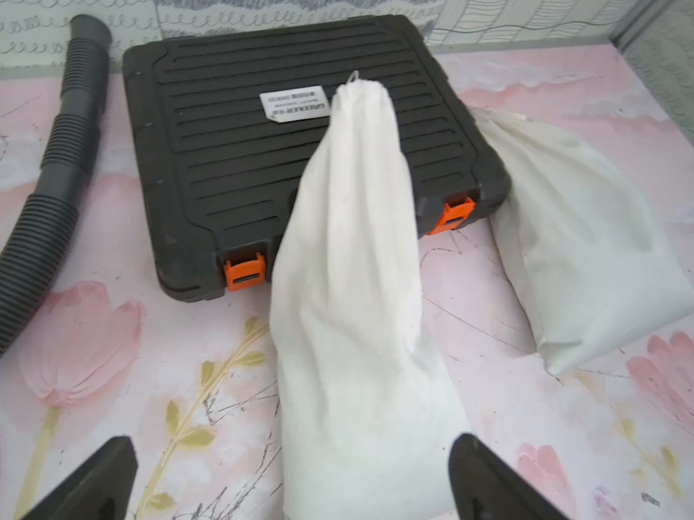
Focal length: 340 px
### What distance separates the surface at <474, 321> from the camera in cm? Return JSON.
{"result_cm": 40}

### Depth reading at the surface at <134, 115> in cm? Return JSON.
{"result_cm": 31}

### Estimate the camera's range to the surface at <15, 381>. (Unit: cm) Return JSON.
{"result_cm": 26}

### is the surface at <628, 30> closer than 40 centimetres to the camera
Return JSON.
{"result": false}

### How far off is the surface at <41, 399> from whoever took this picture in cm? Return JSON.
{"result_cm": 26}

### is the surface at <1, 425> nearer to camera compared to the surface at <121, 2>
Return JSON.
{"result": true}

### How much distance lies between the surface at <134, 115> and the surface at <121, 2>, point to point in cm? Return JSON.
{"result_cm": 19}

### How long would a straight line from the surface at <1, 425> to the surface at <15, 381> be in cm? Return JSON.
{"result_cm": 3}

